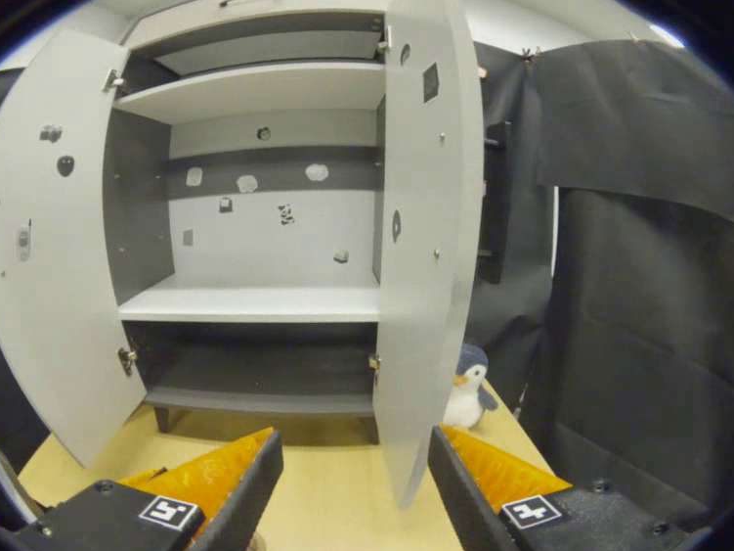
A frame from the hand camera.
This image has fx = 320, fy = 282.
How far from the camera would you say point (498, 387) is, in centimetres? 110.6 cm
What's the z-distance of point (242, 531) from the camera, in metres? 0.063 m
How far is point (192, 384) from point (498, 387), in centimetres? 109.6 cm
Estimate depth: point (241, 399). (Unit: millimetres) 517 mm
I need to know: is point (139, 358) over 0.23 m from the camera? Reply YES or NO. YES
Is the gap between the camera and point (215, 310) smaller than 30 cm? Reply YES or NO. NO
